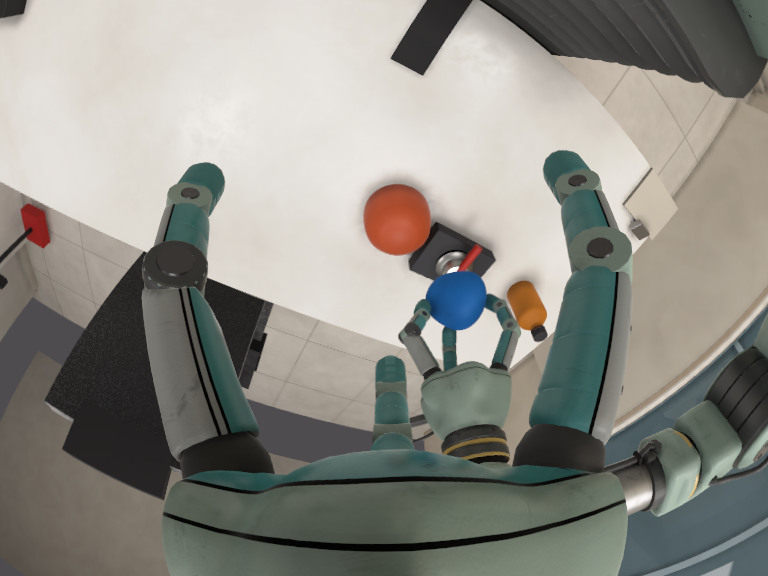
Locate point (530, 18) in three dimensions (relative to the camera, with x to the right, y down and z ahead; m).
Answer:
(0.238, -0.437, 0.335)

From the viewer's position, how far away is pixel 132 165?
48.3cm

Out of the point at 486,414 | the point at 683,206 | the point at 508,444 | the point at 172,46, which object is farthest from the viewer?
the point at 508,444

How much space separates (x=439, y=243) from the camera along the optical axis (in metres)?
0.598

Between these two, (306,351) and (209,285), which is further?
(306,351)

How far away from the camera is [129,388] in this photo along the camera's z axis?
1.785 feet

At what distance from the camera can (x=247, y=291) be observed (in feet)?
2.365

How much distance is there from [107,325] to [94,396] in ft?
0.678

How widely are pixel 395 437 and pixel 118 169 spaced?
0.765 metres

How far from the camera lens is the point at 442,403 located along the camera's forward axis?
25.7 cm

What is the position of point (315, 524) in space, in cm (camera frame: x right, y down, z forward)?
(-0.6, 2.2, 2.3)

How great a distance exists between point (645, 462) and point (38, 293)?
3.945m

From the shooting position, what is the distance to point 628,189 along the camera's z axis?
20.94 inches

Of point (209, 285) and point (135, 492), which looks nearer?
point (209, 285)

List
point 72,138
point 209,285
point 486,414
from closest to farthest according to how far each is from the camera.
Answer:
point 486,414
point 72,138
point 209,285

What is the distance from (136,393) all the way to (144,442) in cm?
12.3

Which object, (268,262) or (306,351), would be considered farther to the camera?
(306,351)

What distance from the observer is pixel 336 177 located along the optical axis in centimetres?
54.2

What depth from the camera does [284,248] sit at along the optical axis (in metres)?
0.642

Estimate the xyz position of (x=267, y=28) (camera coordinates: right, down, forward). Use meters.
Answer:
(-0.186, -0.414, 0.355)

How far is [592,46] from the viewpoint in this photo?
0.288 meters

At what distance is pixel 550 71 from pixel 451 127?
0.705 ft

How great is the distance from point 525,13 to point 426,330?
0.746 meters
